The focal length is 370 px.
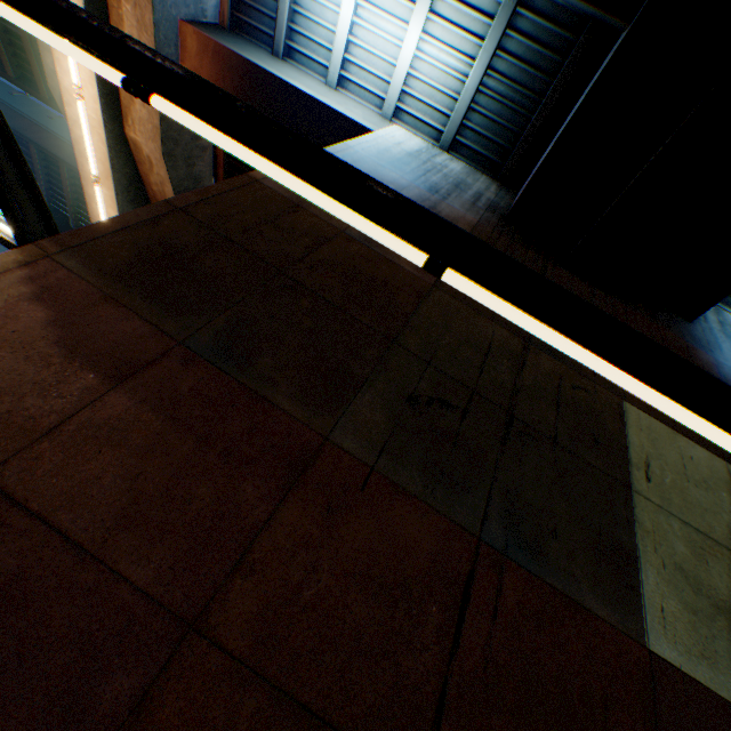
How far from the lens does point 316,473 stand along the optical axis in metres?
2.86

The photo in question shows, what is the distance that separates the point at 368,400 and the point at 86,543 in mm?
2253

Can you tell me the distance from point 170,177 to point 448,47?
881 centimetres

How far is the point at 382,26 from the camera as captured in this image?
890 centimetres

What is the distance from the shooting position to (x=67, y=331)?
2916 millimetres

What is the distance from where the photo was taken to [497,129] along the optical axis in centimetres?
909

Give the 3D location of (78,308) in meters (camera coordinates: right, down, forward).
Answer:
(-2.42, -0.48, 3.08)

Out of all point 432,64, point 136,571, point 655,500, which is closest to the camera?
point 136,571

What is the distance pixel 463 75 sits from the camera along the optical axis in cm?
873

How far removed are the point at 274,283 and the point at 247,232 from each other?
0.96 meters

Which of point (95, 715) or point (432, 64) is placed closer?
point (95, 715)

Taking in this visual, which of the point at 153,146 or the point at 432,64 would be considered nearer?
the point at 432,64

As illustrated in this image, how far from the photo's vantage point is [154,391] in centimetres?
284

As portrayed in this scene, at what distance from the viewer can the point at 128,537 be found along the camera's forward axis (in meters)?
2.21

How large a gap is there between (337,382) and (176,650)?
2194 mm

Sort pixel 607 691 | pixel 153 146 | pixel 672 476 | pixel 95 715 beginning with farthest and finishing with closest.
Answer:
pixel 153 146 → pixel 672 476 → pixel 607 691 → pixel 95 715

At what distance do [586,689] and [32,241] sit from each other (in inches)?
282

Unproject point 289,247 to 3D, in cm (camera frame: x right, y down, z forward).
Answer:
(-96, -149, 462)

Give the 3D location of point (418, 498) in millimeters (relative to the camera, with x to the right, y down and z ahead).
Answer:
(438, 1097, 3014)

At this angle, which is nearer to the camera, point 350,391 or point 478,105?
point 350,391

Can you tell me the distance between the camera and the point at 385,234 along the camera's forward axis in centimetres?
223

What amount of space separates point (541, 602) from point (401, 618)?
3.90 ft

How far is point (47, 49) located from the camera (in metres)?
10.5
